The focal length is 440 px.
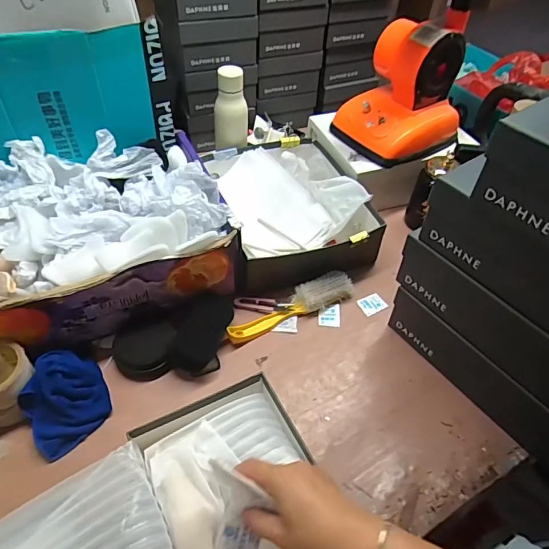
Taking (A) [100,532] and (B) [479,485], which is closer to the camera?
(A) [100,532]

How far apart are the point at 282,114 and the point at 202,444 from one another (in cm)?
84.1

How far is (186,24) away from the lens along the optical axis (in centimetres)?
83.5

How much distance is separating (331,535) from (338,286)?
16.94 inches

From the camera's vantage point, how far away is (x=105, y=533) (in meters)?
0.436

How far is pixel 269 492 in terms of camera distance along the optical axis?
1.291 ft

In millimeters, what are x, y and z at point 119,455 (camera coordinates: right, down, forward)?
(-171, 200, 491)

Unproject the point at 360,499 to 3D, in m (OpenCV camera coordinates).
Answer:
(0.106, 0.279, 0.550)

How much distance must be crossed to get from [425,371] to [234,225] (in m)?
0.366

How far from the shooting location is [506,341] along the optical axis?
1.784 ft

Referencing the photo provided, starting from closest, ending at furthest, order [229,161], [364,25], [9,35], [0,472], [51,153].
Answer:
[0,472] < [9,35] < [51,153] < [229,161] < [364,25]

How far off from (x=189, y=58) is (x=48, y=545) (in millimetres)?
823

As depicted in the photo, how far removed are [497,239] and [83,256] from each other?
52.2 cm

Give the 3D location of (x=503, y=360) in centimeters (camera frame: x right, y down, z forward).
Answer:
(29.1, 11.0, 56.3)

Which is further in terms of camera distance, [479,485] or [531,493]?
[531,493]

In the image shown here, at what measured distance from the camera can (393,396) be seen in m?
0.654

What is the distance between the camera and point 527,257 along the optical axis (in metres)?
0.467

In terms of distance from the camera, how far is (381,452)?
59.1 cm

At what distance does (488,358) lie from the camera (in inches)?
22.88

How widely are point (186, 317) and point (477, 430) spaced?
448 millimetres

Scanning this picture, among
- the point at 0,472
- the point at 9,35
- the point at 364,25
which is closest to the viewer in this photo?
the point at 0,472

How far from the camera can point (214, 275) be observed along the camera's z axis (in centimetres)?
70.5

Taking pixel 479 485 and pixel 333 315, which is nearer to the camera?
pixel 479 485
